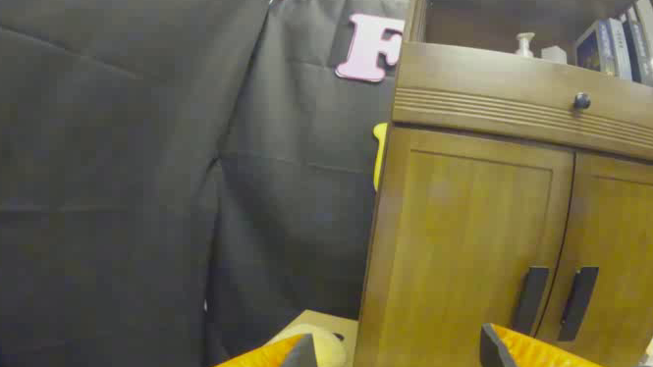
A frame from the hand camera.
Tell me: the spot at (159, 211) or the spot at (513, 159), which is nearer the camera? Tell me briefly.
The spot at (513, 159), I think.

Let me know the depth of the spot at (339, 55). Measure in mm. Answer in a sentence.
I'd say 1137 mm.

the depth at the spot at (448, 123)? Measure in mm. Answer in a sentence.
It's about 442 mm away.

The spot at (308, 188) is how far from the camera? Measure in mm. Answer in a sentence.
It's 1064 mm away.

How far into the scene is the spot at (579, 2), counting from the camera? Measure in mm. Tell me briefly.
Close to 528 mm.

